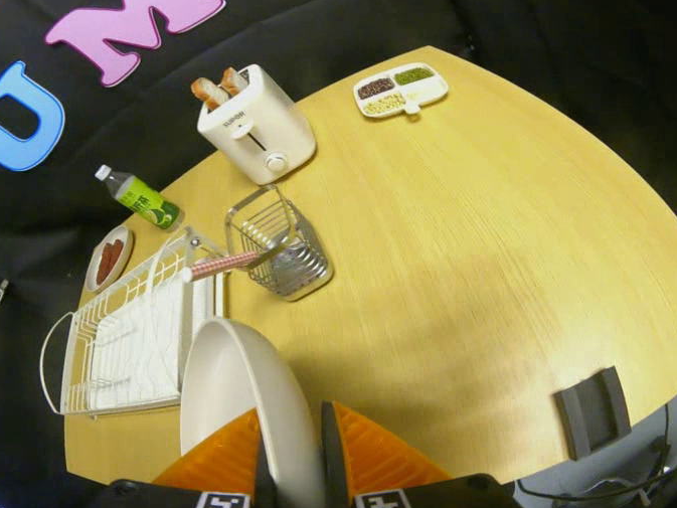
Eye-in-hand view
sensor-to-white toaster at (258, 124) distance = 41.4 cm
deeper of the small dish at (110, 258) and the spoon at (226, 264) = the small dish
the wooden table at (506, 252)–the spoon at (226, 264) distance = 25.9 cm
the green bottle at (141, 197) to the wooden table at (506, 252) depth separation = 23.1 cm
